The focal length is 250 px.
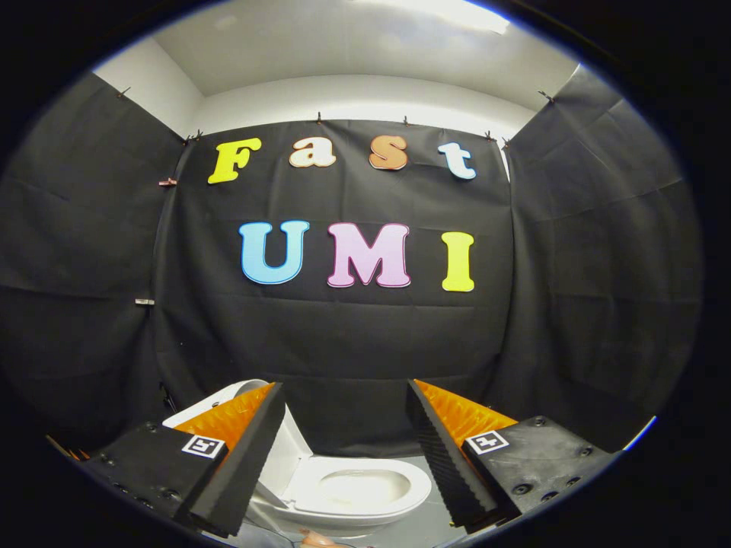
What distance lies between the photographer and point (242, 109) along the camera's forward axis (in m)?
1.35

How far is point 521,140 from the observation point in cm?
116.5

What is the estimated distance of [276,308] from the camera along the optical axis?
38.28 inches

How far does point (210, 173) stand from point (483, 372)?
1908 mm

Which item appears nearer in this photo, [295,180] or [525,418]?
[525,418]

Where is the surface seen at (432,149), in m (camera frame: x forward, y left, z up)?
(1.312, -0.419, 0.870)

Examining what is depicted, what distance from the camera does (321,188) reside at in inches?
45.71

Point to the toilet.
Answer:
(351, 491)

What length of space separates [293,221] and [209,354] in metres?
0.81

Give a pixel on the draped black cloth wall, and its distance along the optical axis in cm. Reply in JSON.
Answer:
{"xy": [339, 342], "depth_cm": 97.6}

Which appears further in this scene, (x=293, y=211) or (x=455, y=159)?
(x=455, y=159)

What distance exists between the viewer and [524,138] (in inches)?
44.78

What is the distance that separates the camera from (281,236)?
1.06m

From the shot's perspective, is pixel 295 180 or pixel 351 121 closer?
pixel 295 180

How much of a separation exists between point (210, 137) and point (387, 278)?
1.64 meters

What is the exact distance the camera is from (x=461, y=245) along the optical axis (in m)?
1.14

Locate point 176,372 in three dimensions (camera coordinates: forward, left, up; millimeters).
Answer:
(874, 924, -552)

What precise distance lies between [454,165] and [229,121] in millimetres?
1622

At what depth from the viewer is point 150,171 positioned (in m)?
0.90
